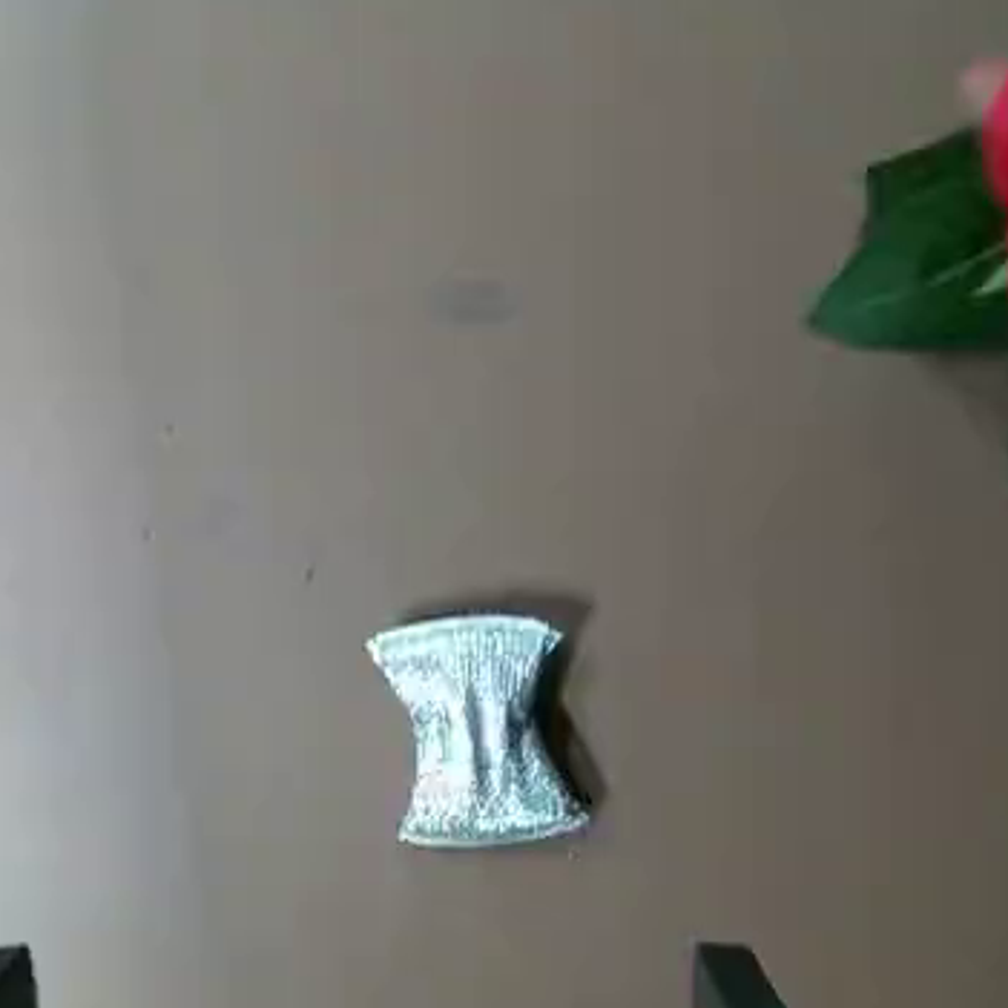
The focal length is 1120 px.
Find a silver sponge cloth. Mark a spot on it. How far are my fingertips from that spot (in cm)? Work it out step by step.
Where the fingertips would meet: at (373, 957), depth ≈ 15.6 cm
Silver sponge cloth: at (466, 670), depth ≈ 54.1 cm
Forward = object depth - fingertip depth = 54.1 - 15.6 = 38.5 cm
Right of the fingertips ≈ 2.4 cm
Down from the fingertips ≈ -0.5 cm
Distance = √(forward² + right² + down²) = √(38.5² + 2.4² + (-0.5)²) = 38.6 cm
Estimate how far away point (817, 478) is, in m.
0.536
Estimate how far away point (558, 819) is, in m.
0.559
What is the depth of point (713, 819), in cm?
56.6
